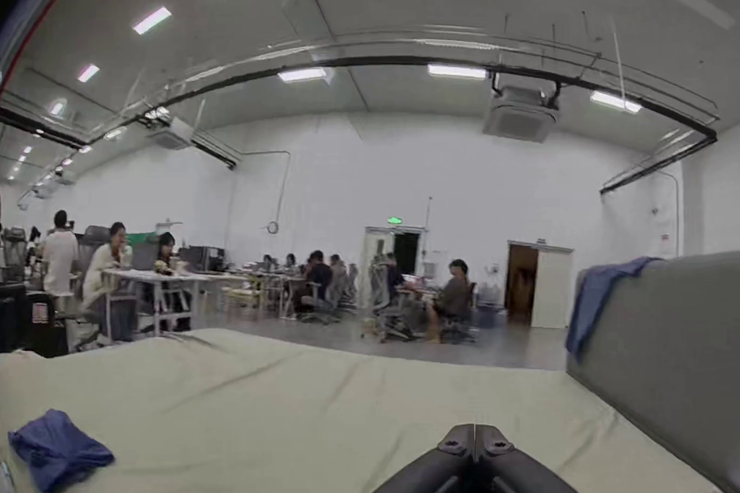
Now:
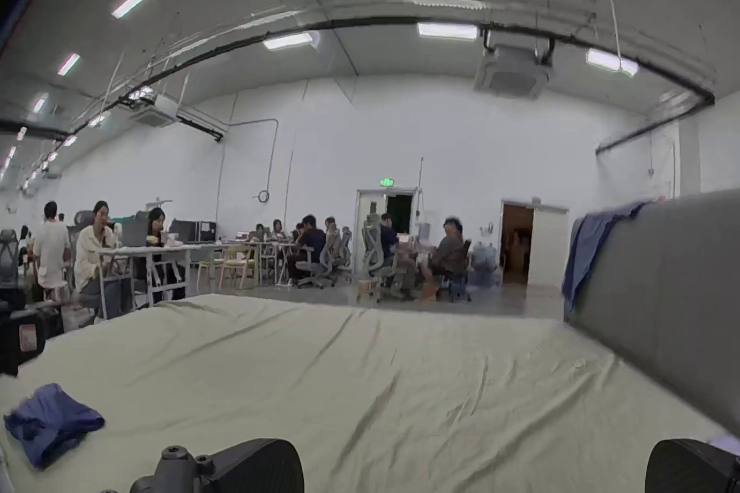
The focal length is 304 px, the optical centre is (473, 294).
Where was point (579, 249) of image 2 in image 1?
[583, 304]
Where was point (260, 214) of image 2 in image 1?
[268, 245]
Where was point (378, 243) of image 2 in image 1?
[384, 283]
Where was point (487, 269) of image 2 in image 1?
[491, 309]
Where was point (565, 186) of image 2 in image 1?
[569, 226]
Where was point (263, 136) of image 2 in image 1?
[275, 167]
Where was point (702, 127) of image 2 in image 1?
[705, 164]
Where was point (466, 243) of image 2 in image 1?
[471, 285]
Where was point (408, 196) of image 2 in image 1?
[415, 235]
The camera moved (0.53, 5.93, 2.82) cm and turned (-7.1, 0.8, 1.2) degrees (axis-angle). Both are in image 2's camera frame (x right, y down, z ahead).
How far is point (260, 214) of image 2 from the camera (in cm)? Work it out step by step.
Match in image 1: (268, 245)
Lens distortion: too large to triangulate
Depth ≈ 656.0 cm
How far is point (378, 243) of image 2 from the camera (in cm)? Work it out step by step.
Match in image 1: (384, 283)
Lens distortion: small
Corrected for the turn = (384, 283) rotated by (7.1, -0.8, -1.2) degrees = (378, 247)
Disparity in y = 247 - 243 = 4 px, too small to triangulate
Depth ≈ 384.5 cm
